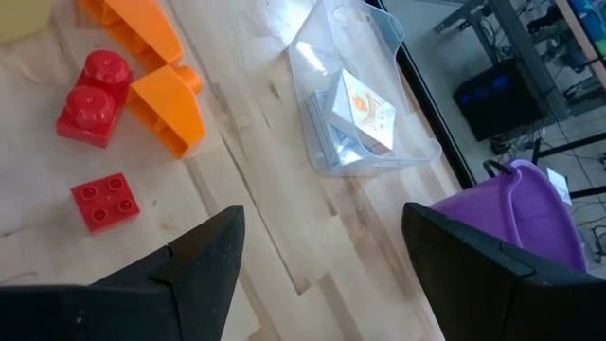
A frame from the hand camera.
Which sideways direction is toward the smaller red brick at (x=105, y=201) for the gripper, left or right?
Left.
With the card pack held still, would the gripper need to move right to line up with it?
Yes.
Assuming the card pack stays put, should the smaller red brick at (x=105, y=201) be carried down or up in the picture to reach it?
Up.
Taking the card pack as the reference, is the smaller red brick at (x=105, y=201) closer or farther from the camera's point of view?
Closer.
